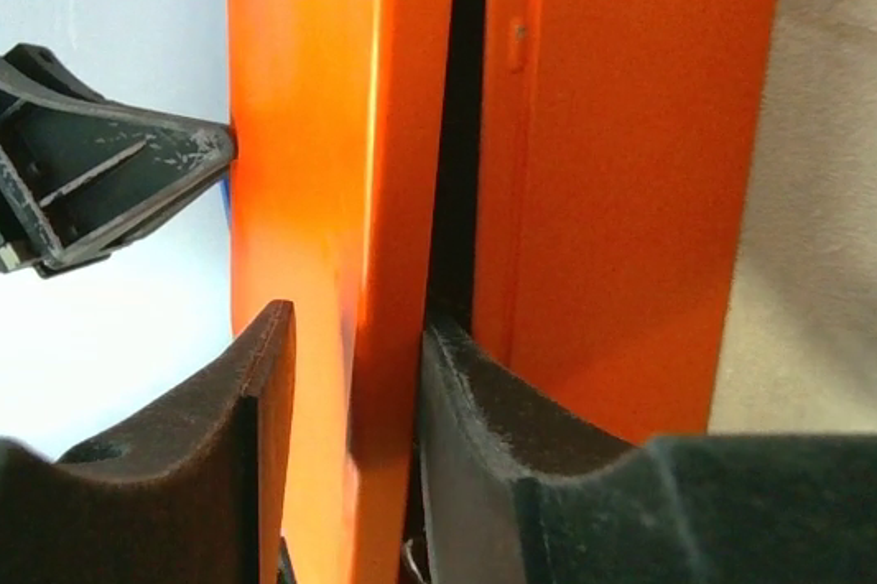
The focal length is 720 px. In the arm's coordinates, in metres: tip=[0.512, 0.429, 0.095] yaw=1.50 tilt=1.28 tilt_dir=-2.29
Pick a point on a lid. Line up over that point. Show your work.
Lid: pixel (324, 78)
Where the gripper would land: (352, 310)
Gap right in the picture ≈ -0.002 m
Gap up in the picture ≈ 0.047 m
Picture right, in the arm's axes = (cos(yaw), sin(yaw)) = (cos(1.50), sin(1.50)) = (0.071, 0.997)
Picture up, in the arm's axes = (-sin(yaw), cos(yaw)) = (-0.997, 0.071)
Move = gap right × picture right + gap up × picture up = -0.002 × (0.071, 0.997) + 0.047 × (-0.997, 0.071) = (-0.047, 0.001) m
New position = tip + move = (0.512, 0.429) + (-0.047, 0.001) = (0.465, 0.430) m
Distance to move = √((-0.047)² + 0.001²) = 0.047 m
Lined up before the move (within 0.02 m)? 0.047 ≥ 0.02, so no
